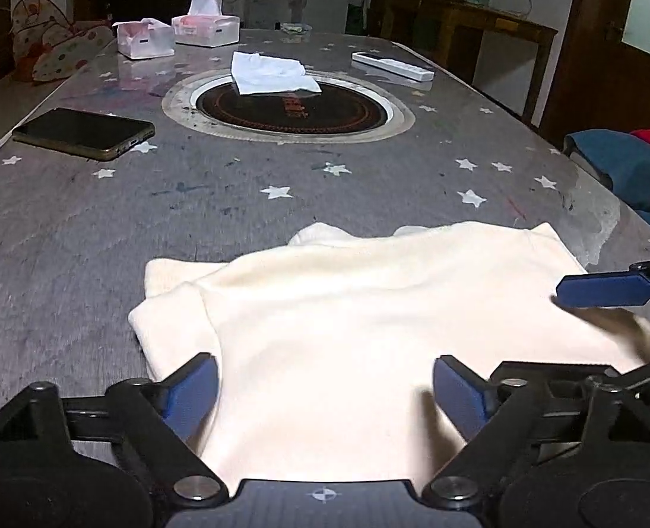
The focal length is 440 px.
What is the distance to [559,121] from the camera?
2268 mm

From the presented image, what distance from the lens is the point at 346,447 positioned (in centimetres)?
15.4

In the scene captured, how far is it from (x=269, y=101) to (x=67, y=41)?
3.15 m

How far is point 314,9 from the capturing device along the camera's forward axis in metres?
4.01

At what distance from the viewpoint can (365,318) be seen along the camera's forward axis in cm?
21.1

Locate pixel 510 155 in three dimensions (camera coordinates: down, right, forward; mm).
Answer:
(-127, 218, 477)

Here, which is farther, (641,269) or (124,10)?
(124,10)

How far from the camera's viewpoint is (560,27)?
2038 millimetres

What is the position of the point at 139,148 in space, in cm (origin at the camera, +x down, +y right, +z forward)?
(-10.9, -17.6, 38.3)

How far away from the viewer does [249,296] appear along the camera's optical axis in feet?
0.71

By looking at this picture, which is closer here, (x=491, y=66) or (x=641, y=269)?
(x=641, y=269)

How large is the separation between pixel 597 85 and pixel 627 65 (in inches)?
10.60

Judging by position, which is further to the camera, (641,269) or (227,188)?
(227,188)

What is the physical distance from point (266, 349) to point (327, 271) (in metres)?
0.06

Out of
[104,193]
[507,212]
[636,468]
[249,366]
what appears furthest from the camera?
[507,212]

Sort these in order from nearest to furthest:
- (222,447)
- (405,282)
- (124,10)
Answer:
(222,447)
(405,282)
(124,10)

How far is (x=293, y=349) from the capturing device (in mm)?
190

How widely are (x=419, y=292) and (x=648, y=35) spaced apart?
2565 mm

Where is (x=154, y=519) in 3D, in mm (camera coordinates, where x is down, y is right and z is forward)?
(36, -24, 51)

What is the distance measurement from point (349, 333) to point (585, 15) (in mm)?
2633

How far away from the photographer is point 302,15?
4.06 meters

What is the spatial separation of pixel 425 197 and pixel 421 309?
6.42 inches

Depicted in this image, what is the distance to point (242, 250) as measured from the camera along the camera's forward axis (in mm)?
275
